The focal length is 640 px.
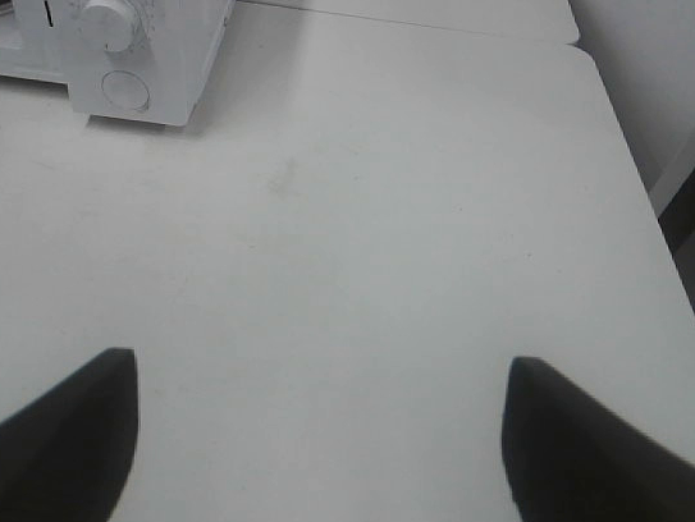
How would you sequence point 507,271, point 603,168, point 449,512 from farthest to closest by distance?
1. point 603,168
2. point 507,271
3. point 449,512

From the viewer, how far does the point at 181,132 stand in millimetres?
526

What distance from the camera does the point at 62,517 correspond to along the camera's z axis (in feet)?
0.282

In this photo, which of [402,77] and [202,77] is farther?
[402,77]

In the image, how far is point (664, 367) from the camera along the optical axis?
42.8 cm

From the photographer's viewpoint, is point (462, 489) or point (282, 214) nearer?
point (462, 489)

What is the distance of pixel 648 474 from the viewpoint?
85 mm

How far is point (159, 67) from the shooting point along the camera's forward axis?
469 millimetres

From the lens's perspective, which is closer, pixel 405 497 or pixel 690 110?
pixel 405 497

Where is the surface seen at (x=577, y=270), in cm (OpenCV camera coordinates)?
(16.7, 0.7, 47.3)

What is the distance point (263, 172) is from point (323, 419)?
0.215 metres

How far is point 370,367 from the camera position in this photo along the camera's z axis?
0.400 m

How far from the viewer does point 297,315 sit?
420mm

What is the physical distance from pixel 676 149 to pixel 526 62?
16.3 cm

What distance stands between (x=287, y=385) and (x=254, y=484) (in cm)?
6.0

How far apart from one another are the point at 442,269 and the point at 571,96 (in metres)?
0.270

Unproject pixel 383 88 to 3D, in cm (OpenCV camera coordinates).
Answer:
(3.4, -16.1, 59.3)

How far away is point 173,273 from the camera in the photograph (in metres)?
0.431

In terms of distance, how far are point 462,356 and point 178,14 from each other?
301 millimetres

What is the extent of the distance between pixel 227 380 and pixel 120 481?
0.277m

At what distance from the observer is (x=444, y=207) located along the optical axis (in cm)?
50.1

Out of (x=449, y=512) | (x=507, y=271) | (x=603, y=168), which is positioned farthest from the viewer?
(x=603, y=168)

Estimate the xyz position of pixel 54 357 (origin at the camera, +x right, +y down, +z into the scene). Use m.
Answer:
(-0.175, 0.058, 0.383)
